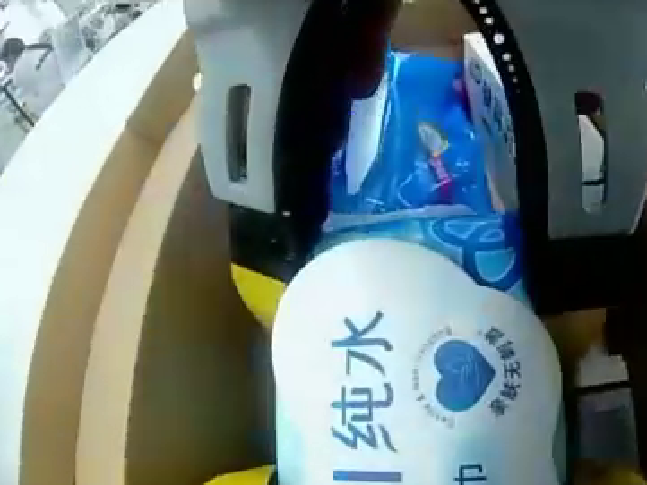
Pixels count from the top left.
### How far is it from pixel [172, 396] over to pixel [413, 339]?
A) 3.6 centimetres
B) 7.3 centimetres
B) 7.3 centimetres

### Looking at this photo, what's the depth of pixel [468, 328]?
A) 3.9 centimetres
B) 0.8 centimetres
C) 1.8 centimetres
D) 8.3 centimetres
D) 8.3 centimetres

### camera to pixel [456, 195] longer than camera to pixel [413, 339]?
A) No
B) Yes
B) Yes

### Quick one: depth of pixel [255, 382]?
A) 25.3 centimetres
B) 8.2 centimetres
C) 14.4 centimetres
C) 14.4 centimetres

